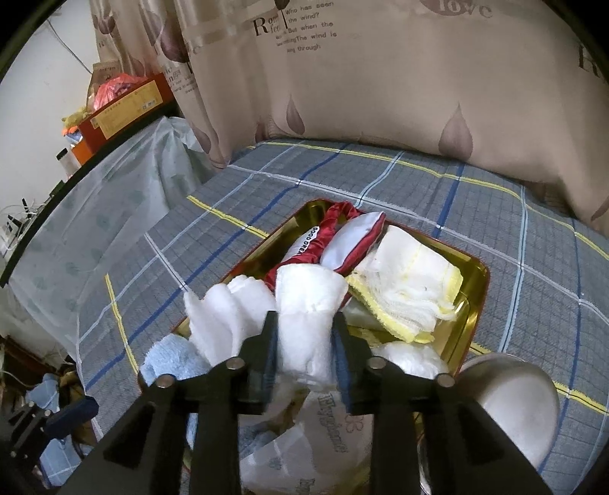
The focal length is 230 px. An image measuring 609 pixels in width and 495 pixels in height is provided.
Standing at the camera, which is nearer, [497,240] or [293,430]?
[293,430]

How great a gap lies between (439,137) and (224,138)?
453mm

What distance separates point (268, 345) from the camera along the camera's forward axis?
0.089 m

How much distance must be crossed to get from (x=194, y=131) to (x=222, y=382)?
0.620 metres

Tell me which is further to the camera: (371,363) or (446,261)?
(446,261)

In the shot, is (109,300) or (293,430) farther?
(109,300)

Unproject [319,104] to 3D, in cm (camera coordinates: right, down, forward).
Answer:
(2.8, -26.1, 33.5)

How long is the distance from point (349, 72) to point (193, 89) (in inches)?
14.44

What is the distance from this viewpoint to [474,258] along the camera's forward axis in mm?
141

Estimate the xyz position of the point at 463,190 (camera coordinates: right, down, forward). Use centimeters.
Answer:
(20.9, -8.8, 24.5)

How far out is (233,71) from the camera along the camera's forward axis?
360mm

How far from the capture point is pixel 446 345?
0.146 meters

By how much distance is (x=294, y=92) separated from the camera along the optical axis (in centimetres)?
34.6

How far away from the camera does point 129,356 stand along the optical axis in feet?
0.659

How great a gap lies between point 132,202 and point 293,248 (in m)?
0.736

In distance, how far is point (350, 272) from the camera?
0.487 feet

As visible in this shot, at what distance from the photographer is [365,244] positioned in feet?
0.498
